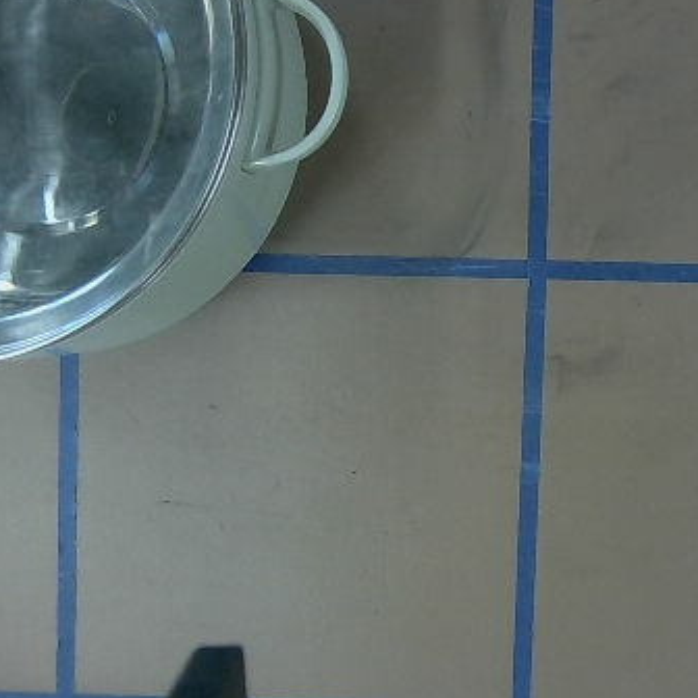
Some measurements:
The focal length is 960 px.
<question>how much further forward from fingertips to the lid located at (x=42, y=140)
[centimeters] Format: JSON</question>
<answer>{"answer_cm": 23.6}</answer>
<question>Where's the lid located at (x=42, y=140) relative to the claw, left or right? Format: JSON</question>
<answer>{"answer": "left"}</answer>
